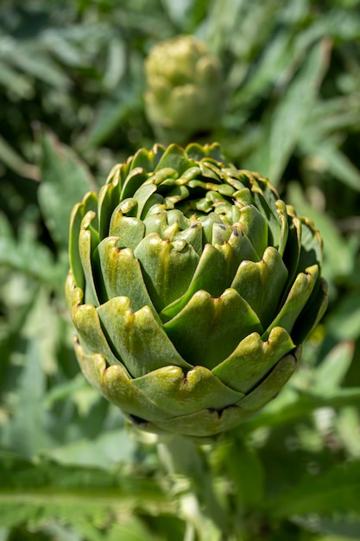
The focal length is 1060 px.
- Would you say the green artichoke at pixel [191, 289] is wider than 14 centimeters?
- No.
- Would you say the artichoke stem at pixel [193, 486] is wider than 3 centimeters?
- No.
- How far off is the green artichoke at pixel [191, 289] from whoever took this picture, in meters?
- Somewhere near 0.376 meters.
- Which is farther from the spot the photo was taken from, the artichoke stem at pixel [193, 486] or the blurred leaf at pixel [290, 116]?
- That's the blurred leaf.
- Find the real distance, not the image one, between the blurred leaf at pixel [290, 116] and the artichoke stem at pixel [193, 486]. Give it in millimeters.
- About 214 millimeters.
